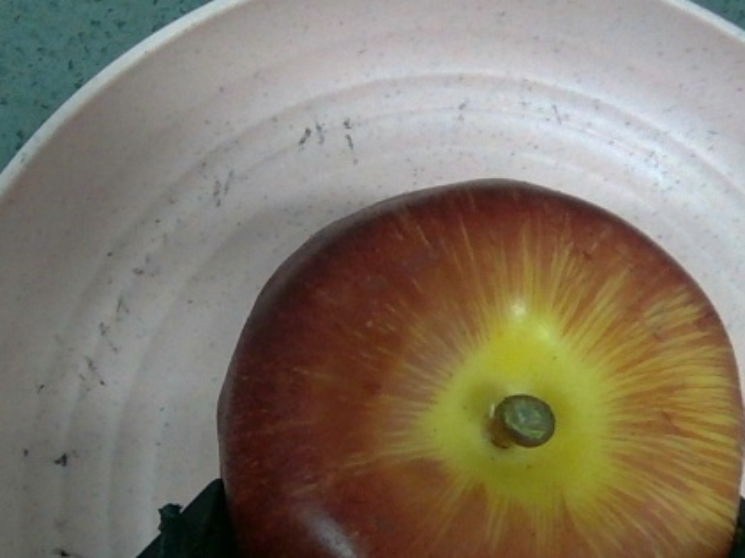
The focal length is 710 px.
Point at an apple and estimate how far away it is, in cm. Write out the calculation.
Position in the image: (484, 414)
Edges: (228, 504), (743, 425)
Apparent size = √((743 - 228)² + (504 - 425)²) = 521 px
Real size ≈ 6.4 cm
Distance from the camera = focal length × real size / apparent size = 710 × 6.4 / 521 = 8.7 cm
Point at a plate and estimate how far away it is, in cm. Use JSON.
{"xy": [334, 87], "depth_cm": 14.5}
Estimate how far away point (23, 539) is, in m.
0.13
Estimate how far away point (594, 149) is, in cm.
16.2
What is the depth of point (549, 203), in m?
0.09
